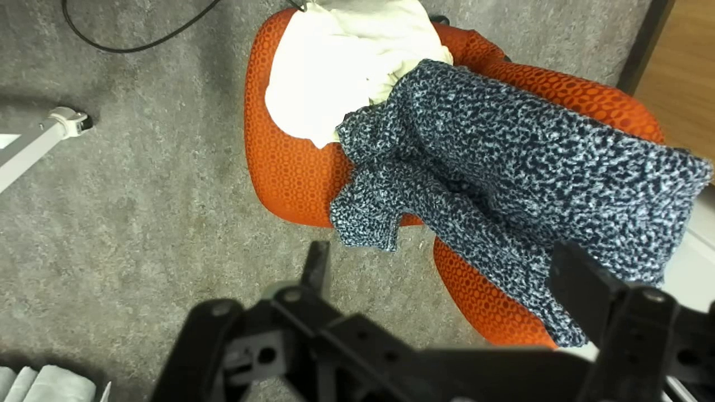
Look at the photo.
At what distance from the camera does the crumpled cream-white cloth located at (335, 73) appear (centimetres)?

About 76.1cm from the camera.

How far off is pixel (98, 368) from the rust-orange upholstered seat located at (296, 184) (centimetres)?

Estimated: 155.4cm.

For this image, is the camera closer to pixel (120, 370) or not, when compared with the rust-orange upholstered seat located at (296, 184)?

nope

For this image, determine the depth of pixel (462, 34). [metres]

Approximately 0.826m.

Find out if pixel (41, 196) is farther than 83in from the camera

nope

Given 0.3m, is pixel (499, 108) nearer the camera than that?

nope

